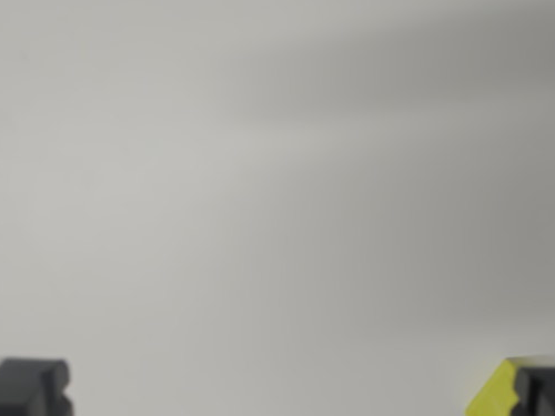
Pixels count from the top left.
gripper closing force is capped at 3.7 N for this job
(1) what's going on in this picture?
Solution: a gripper's dark fingertips show at the bottom corners over a mostly bare, pale grey surface, with a bright yellow block by the right one.
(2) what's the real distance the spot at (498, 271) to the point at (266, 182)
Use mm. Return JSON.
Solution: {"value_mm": 181}
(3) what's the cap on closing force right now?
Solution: 3.7 N
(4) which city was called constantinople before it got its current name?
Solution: istanbul used to be called constantinople.
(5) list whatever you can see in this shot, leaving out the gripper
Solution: yellow block, plain grey surface
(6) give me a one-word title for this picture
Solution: emptiness
